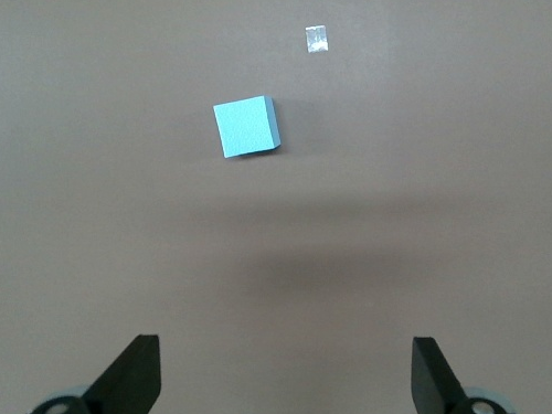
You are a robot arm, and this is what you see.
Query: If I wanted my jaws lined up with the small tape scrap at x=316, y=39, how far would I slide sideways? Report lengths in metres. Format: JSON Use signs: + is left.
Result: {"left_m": -0.011}
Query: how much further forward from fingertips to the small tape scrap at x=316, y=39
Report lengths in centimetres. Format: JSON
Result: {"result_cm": 36.8}
